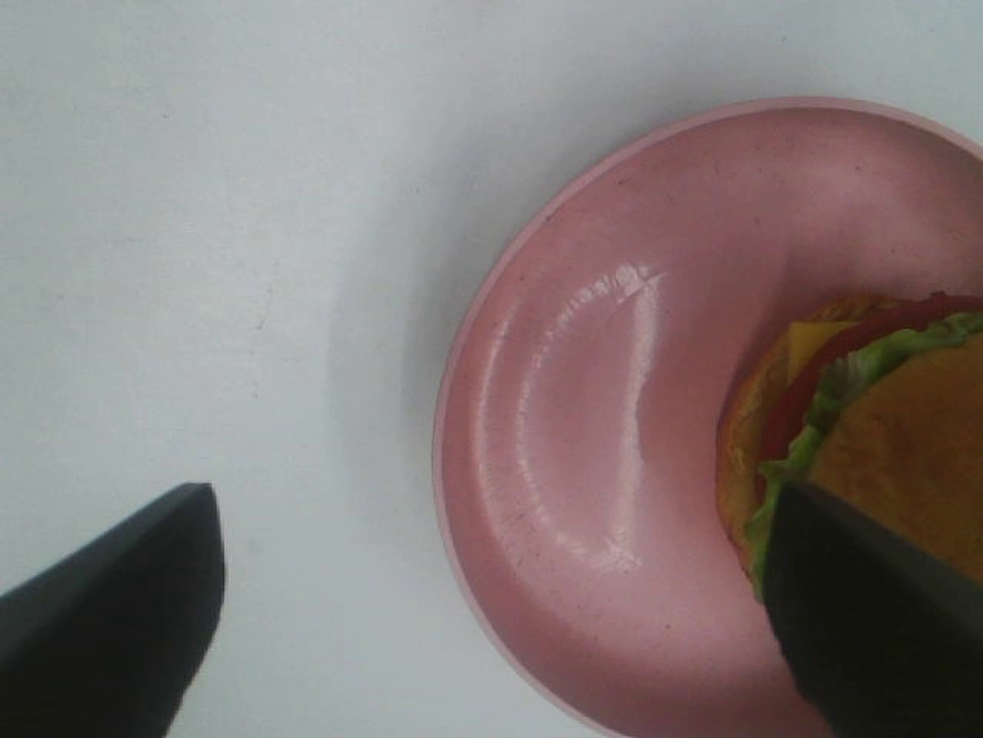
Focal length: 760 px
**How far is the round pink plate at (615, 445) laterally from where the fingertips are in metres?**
Just about 0.044 metres to the right.

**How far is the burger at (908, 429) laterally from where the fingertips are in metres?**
Just about 0.100 metres to the right.

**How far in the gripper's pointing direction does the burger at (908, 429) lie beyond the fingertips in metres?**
Estimated 0.061 metres.

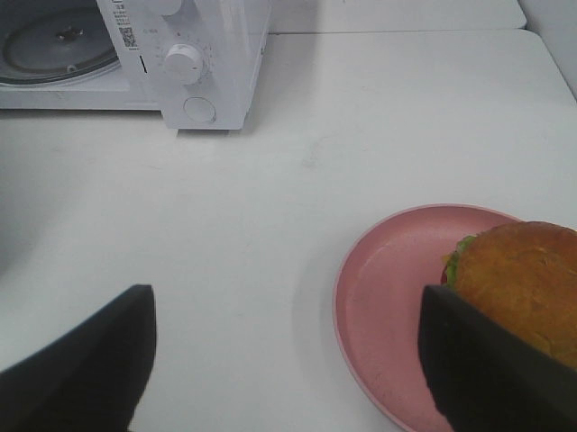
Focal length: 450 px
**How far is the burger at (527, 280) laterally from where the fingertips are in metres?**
Just about 0.147 metres to the right.

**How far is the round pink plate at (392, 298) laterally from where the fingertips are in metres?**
Just about 0.091 metres to the right.

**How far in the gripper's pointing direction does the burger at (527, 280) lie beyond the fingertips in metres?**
Estimated 0.134 metres.

